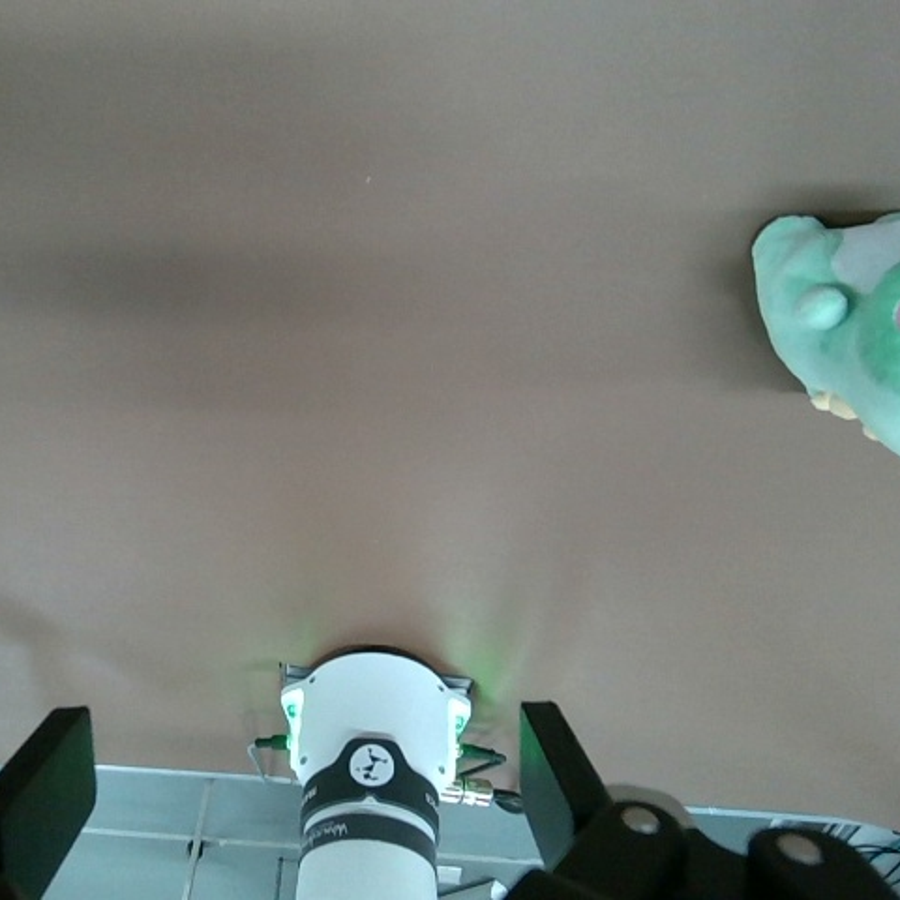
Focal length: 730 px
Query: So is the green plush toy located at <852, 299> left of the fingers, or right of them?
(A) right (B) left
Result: A
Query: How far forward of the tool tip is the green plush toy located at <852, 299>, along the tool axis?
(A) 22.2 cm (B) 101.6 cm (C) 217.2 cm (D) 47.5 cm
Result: A
